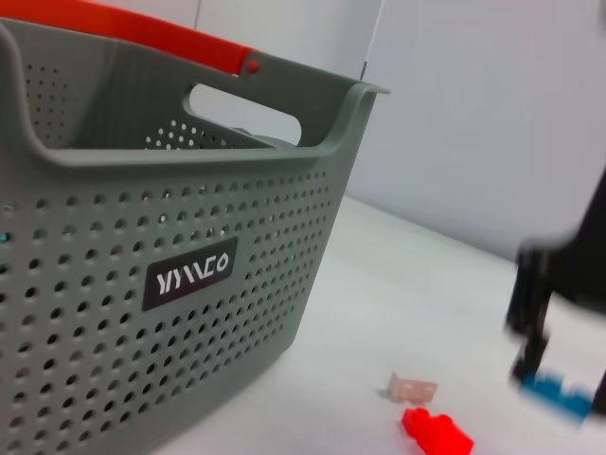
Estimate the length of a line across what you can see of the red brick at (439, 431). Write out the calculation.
Real size ~ 3.5 cm
Opposite edges: (404, 431), (462, 431)
Apparent size = 462 - 404 = 58 px
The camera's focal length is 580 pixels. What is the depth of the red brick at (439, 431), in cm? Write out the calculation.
Depth = focal length * real size / apparent size = 580 * 3.5 / 58 = 35.0 cm
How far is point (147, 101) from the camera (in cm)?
47.8
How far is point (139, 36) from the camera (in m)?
0.469
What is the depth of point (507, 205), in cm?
82.3
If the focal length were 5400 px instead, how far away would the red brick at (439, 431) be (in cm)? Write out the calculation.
Depth = focal length * real size / apparent size = 5400 * 3.5 / 58 = 325.9 cm
